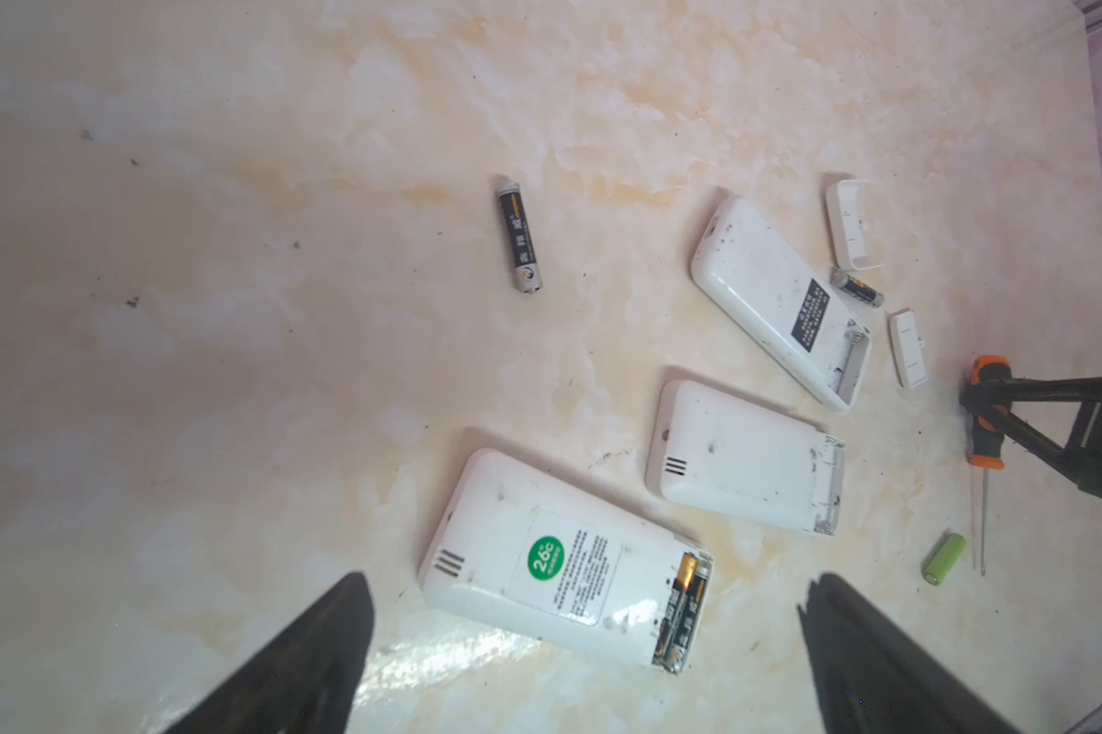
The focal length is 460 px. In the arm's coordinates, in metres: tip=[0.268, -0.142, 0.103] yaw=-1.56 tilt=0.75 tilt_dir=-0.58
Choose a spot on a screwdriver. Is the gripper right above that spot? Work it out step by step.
Screwdriver: at (992, 367)
Where the gripper would land: (479, 519)
Gap right in the picture ≈ 0.381 m
Gap up in the picture ≈ 0.063 m
Picture right, in the arm's axes = (cos(yaw), sin(yaw)) = (cos(-1.56), sin(-1.56)) = (0.011, -1.000)
Picture up, in the arm's axes = (-sin(yaw), cos(yaw)) = (1.000, 0.011)
Move = gap right · picture right + gap up · picture up = 0.381 · (0.011, -1.000) + 0.063 · (1.000, 0.011) = (0.067, -0.380) m
Goal = tip + move = (0.268, -0.142) + (0.067, -0.380) = (0.335, -0.522) m
Distance to move = √(0.067² + (-0.380)²) = 0.386 m
Lined up (within 0.02 m)? 0.386 ≥ 0.02, so no
